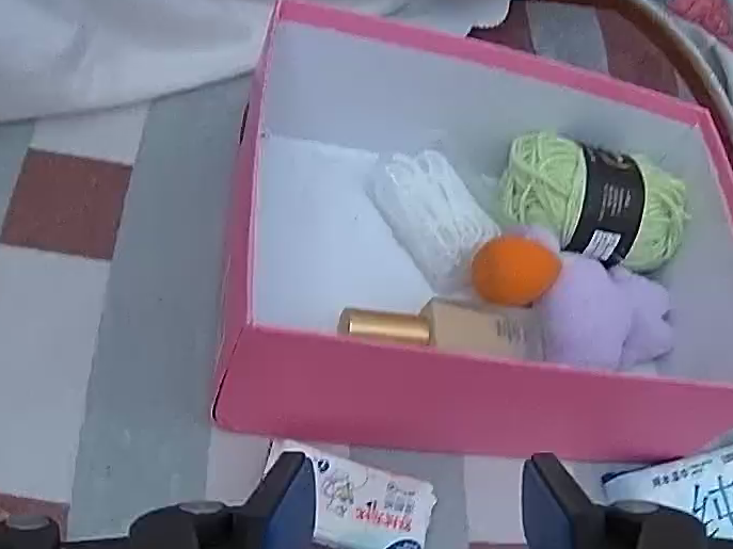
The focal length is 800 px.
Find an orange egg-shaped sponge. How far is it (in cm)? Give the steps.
Pixel: (512, 270)
Opposite edges: (515, 235), (515, 306)
Span in pixels = 306 - 235 = 71 px
Actual span ≈ 3.9 cm
Distance = focal length * actual span / span in pixels = 800 * 3.9 / 71 = 43.9 cm
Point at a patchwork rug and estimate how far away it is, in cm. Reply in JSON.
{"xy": [38, 361], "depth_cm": 36.6}
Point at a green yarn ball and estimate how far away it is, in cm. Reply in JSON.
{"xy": [542, 188], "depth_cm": 46.1}
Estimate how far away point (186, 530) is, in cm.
9.4
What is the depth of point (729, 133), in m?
0.515
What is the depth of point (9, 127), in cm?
42.9
